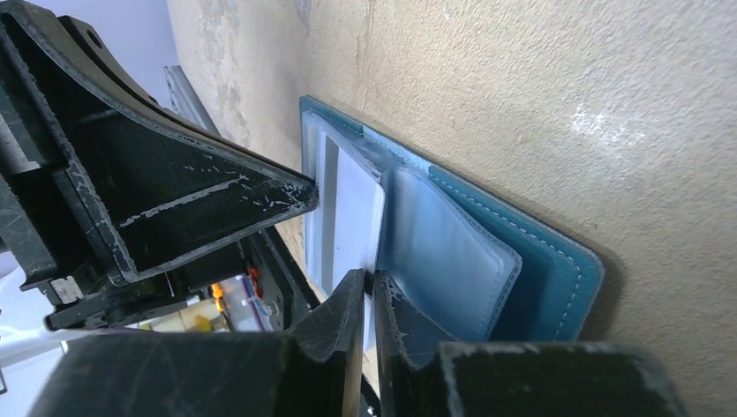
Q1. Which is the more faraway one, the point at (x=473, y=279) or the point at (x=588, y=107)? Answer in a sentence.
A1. Between the point at (x=473, y=279) and the point at (x=588, y=107), the one lying at greater depth is the point at (x=473, y=279).

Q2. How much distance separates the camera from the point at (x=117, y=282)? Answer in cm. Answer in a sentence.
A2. Measured from the camera, the point at (x=117, y=282) is 14.8 cm away.

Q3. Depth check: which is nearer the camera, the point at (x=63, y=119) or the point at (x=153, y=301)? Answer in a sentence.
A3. Looking at the point at (x=63, y=119) and the point at (x=153, y=301), what sits nearer the lens is the point at (x=63, y=119).

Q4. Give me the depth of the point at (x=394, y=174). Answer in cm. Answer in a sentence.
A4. The depth of the point at (x=394, y=174) is 13.2 cm.

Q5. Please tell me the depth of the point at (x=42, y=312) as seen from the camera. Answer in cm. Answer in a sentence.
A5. The distance from the camera to the point at (x=42, y=312) comes out to 27.9 cm.

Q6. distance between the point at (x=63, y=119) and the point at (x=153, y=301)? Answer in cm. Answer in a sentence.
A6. Taking depth into account, the point at (x=63, y=119) and the point at (x=153, y=301) are 21.1 cm apart.

